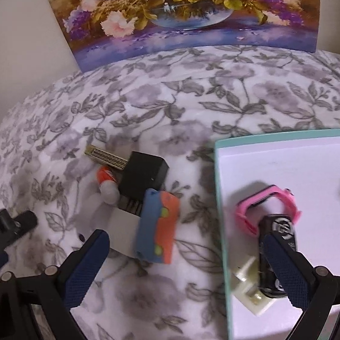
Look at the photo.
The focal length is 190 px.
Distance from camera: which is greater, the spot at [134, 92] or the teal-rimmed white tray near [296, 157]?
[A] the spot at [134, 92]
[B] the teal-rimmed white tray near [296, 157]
A

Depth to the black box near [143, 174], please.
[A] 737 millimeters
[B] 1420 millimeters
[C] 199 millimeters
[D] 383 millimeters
C

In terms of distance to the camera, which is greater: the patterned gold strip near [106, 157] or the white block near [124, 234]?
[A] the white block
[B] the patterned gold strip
B

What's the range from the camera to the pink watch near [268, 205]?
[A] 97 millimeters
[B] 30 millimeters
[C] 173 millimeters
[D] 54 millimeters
C

